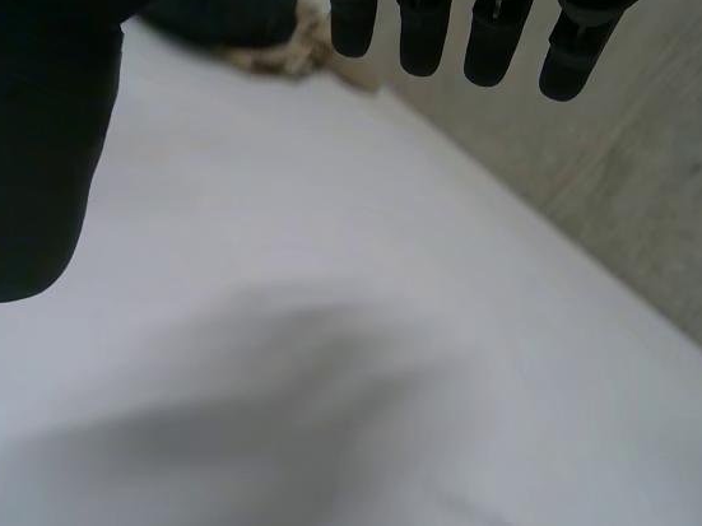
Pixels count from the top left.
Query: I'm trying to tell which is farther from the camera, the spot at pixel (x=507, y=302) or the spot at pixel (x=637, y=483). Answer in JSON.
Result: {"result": "spot at pixel (x=507, y=302)"}
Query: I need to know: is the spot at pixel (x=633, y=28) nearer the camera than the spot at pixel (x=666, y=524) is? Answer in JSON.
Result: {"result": false}
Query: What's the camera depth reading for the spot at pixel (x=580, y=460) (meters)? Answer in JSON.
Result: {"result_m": 0.278}
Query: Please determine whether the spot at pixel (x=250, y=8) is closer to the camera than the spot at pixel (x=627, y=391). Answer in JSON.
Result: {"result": false}
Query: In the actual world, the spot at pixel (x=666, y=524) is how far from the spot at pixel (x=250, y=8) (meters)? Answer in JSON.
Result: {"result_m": 0.523}
